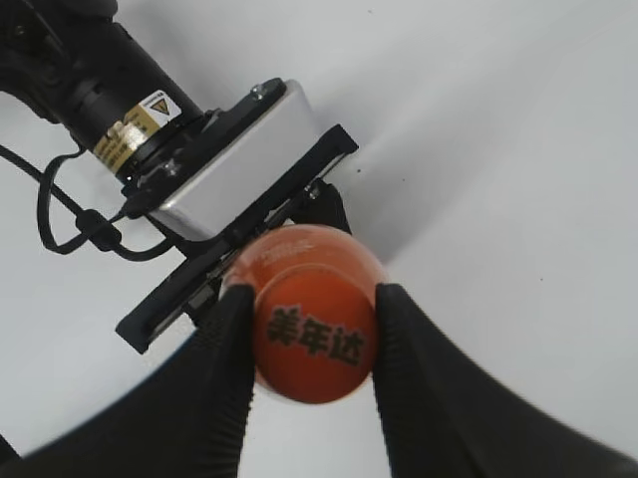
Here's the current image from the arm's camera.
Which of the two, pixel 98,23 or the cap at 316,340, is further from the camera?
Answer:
Pixel 98,23.
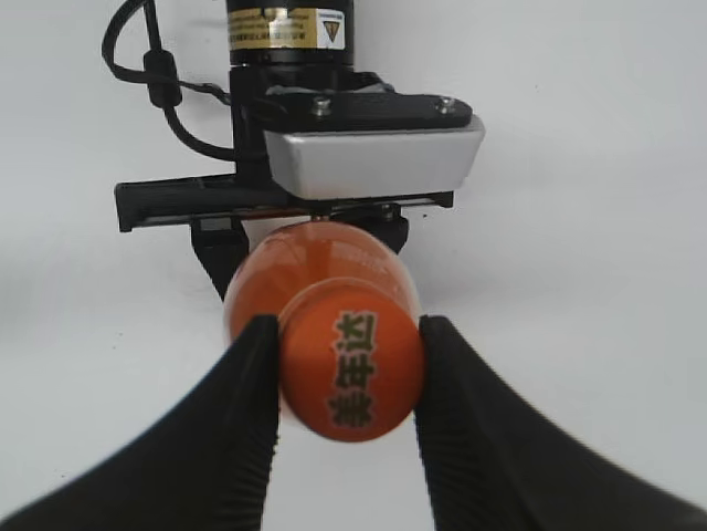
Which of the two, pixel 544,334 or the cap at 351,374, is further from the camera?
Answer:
Pixel 544,334.
